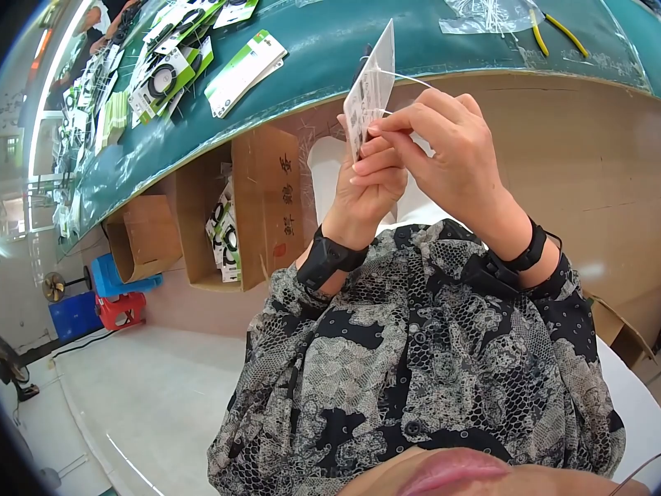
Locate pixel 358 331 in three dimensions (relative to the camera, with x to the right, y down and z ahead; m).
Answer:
(0.027, 0.083, 0.242)

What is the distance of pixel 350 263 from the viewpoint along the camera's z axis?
306 mm

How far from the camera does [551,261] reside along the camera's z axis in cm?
20.6

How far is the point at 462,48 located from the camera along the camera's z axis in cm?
25.5

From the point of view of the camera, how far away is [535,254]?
0.629 ft

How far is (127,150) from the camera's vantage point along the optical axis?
0.579 meters

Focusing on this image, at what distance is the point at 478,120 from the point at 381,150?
90 millimetres

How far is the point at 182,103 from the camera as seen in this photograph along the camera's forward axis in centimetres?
46.0

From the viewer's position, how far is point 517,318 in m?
0.195

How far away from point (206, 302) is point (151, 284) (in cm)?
50.7

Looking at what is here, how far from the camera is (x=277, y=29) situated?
0.344 m

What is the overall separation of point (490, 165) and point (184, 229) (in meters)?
1.020

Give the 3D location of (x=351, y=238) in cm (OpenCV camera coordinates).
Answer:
(2.4, -1.1, 29.5)

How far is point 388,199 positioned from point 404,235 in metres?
0.158

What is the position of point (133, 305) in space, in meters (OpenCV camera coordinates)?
(-2.010, 0.578, 1.942)

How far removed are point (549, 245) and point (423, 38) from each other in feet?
1.128

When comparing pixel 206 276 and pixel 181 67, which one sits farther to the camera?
pixel 206 276

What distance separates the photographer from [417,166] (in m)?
0.186

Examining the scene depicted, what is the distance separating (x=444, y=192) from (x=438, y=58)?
26.6 centimetres
